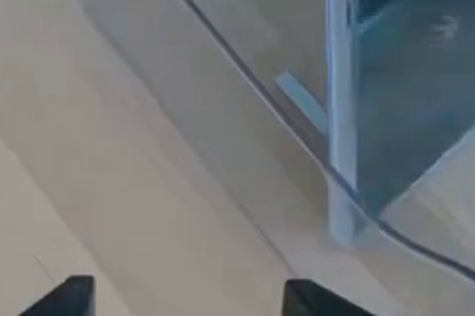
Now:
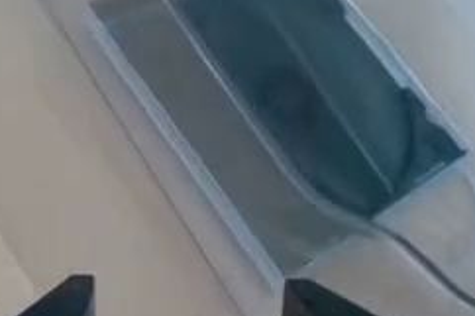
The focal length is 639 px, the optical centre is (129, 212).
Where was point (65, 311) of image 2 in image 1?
on the gripper
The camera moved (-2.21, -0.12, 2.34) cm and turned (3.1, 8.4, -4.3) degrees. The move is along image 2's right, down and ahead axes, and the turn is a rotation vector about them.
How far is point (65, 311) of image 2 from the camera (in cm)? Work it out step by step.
Match in image 1: it moves with the camera, so can't triangulate
Estimated depth ≈ 9.2 cm
